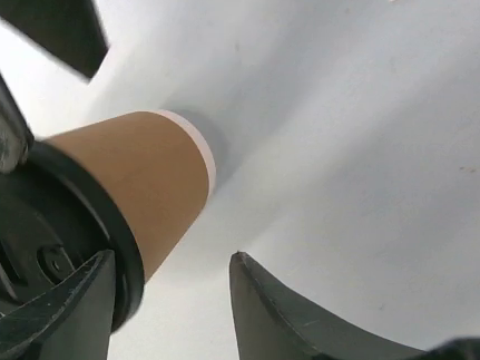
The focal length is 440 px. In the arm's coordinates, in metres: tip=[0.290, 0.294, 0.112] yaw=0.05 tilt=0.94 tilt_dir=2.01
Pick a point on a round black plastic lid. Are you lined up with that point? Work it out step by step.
Round black plastic lid: pixel (31, 241)
Where the gripper would land if lowered vertically: (253, 234)
Error right in the picture ~ -0.039 m
Error up in the picture ~ 0.007 m
Picture right, in the arm's axes = (cos(yaw), sin(yaw)) = (cos(0.05), sin(0.05)) = (0.999, 0.050)
Picture up, in the arm's axes = (-sin(yaw), cos(yaw)) = (-0.050, 0.999)
Move = error right * picture right + error up * picture up = -0.039 * (0.999, 0.050) + 0.007 * (-0.050, 0.999) = (-0.039, 0.005) m
New position = tip + move = (0.290, 0.294) + (-0.039, 0.005) = (0.251, 0.299) m
Distance to move = sqrt((-0.039)**2 + 0.005**2) = 0.039 m
Lined up (within 0.02 m)? 0.039 >= 0.02, so no
